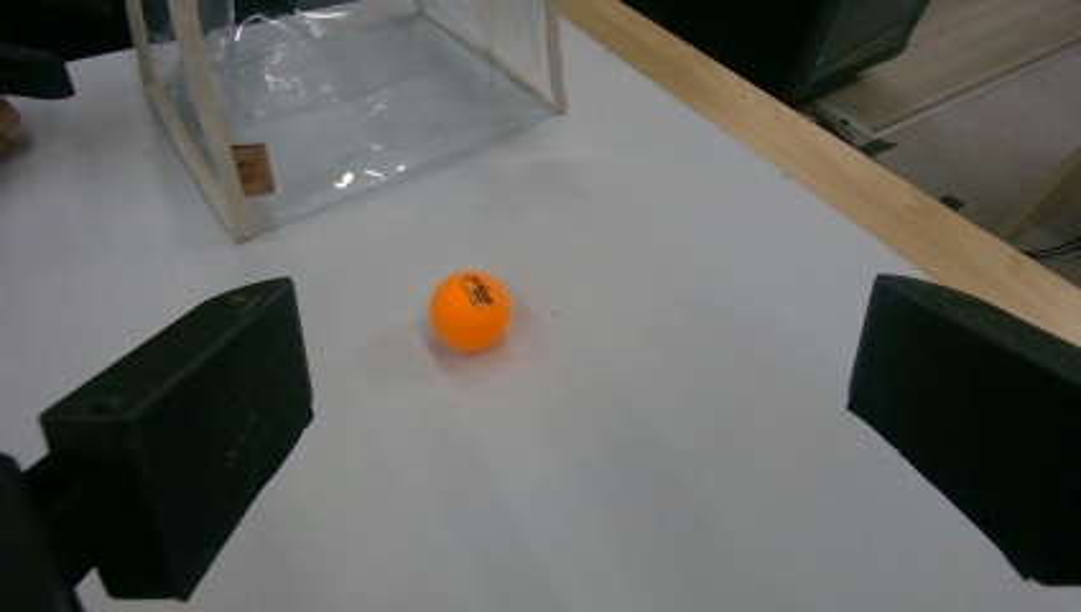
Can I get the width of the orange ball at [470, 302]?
It measures about 3.8 cm.
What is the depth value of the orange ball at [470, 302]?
I'd say 26.2 cm.
